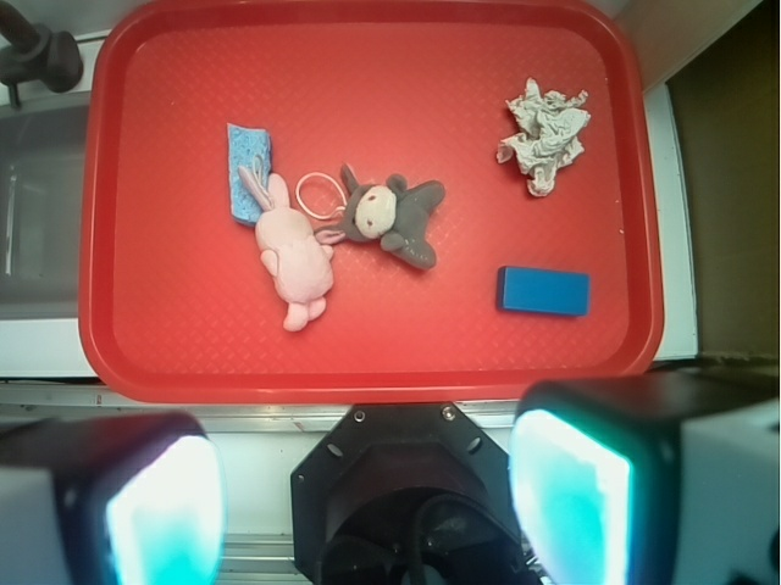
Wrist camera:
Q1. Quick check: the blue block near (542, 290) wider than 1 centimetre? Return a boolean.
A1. true

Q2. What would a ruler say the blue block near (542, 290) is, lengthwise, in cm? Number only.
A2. 6.6

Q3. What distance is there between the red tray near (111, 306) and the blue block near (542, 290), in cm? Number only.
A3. 30.7

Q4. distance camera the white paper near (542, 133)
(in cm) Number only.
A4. 26.9

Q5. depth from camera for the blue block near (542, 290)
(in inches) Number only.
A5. 11.0

